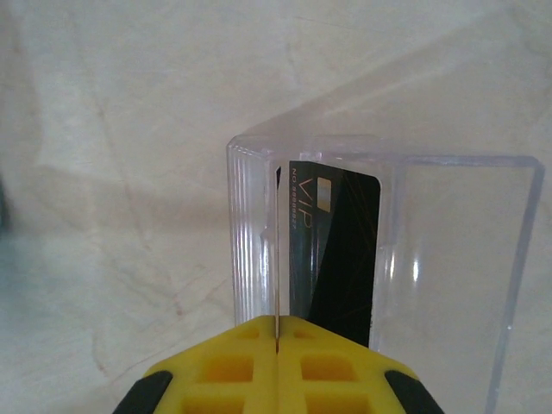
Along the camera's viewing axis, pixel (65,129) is 14.1 cm out.
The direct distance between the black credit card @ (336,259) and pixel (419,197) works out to 5.4 cm.
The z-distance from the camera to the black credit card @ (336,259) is 12.0 cm.
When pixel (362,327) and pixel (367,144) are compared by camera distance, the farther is pixel (367,144).
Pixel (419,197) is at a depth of 14.6 cm.
